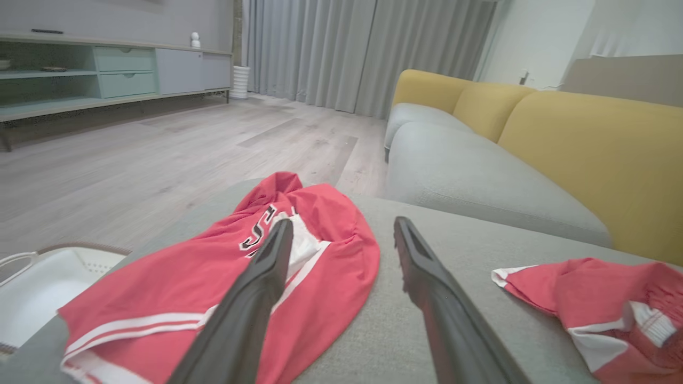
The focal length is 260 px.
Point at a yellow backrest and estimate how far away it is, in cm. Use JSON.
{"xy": [601, 142], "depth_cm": 82.7}
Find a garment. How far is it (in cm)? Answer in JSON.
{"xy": [615, 302], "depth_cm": 21.1}
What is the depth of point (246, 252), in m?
0.268
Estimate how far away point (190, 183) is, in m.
1.164
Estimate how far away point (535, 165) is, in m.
1.139
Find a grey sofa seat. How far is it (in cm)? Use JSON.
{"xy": [454, 175], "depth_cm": 75.0}
